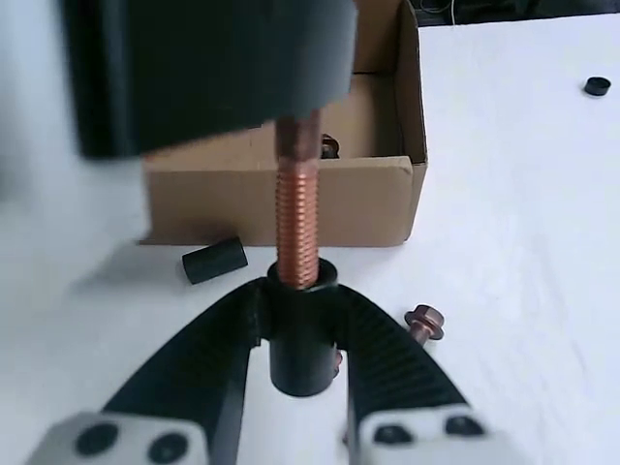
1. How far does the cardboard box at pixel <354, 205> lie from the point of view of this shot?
22.7 centimetres
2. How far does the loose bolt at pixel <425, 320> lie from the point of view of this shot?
20.5 centimetres
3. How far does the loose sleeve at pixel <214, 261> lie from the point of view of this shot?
24.2 centimetres
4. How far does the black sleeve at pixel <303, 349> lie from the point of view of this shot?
12.4 centimetres
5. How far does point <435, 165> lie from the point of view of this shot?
29.2 centimetres
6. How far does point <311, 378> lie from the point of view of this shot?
12.9 centimetres
